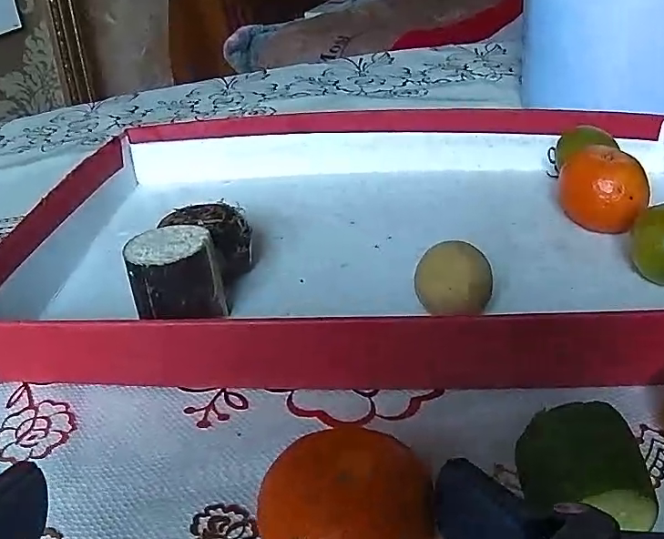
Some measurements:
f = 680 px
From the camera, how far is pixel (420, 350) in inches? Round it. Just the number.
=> 8
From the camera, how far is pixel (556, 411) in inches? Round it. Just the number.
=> 7
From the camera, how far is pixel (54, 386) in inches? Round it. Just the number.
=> 9
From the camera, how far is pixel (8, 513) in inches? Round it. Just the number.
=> 4
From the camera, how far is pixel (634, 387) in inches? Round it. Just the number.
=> 8
